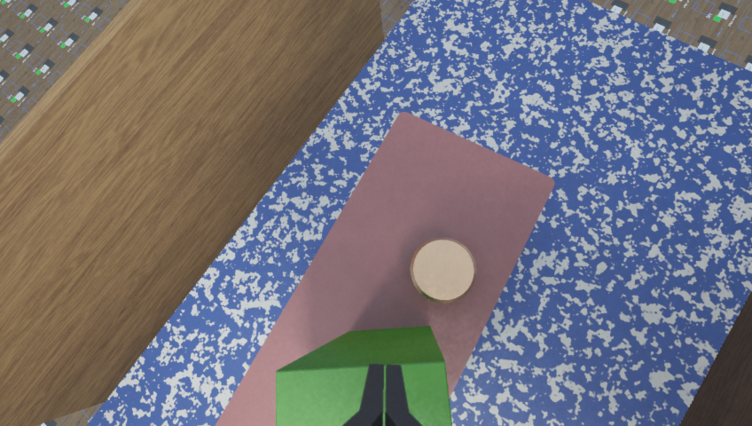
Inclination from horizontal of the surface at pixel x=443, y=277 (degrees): 0
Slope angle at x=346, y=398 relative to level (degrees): 0
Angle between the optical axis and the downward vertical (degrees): 15
